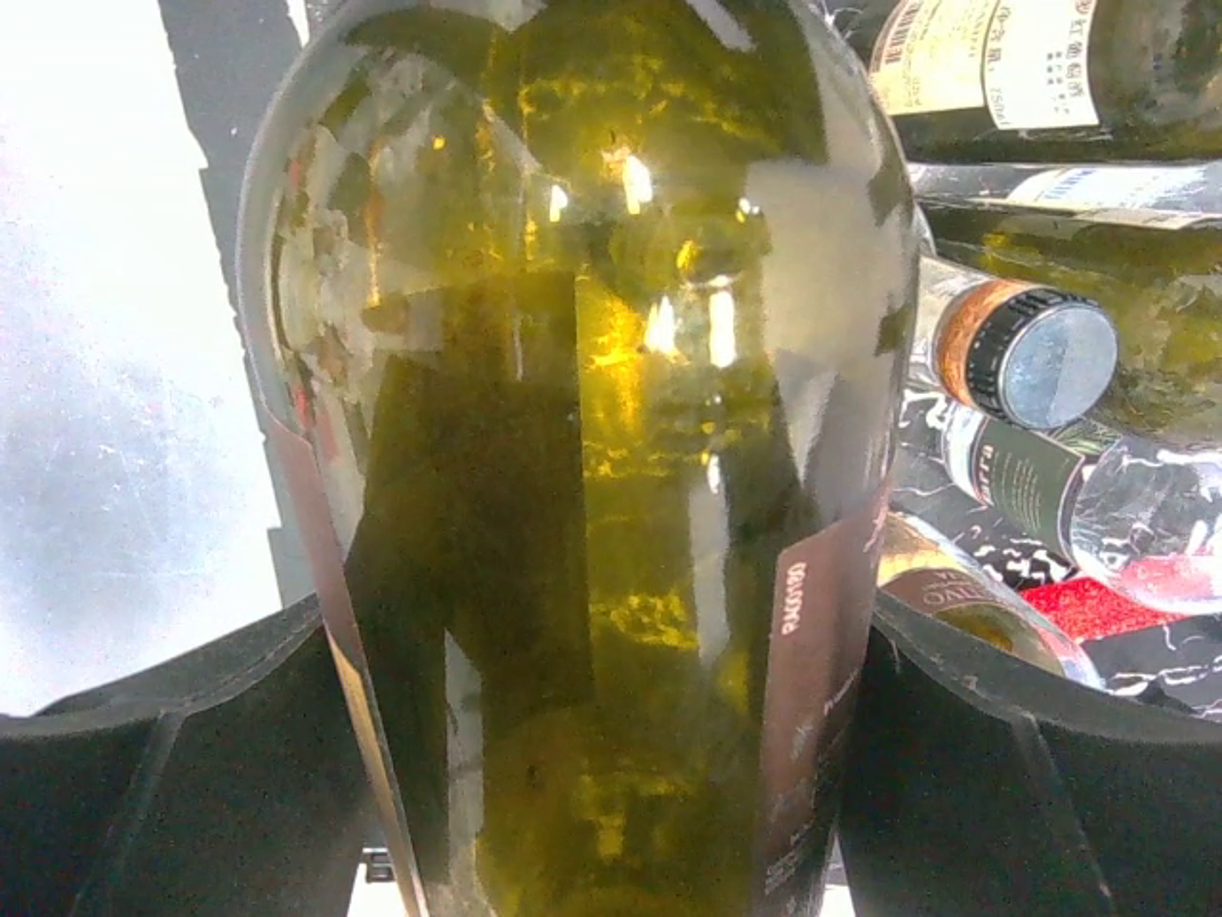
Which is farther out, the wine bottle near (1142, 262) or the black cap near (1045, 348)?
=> the wine bottle
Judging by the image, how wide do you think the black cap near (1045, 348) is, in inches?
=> 1.1 in
